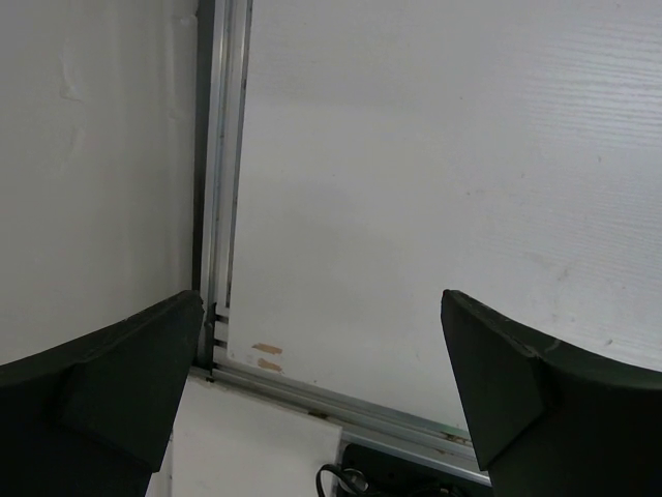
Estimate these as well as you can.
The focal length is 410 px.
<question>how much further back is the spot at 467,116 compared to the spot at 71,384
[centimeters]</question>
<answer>22.0cm</answer>
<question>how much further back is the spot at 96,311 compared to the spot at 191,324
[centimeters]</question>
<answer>20.3cm</answer>
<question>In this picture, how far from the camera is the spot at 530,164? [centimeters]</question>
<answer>29.2cm</answer>
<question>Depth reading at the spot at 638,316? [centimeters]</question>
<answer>30.0cm</answer>
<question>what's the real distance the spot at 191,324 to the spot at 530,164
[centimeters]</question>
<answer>26.1cm</answer>
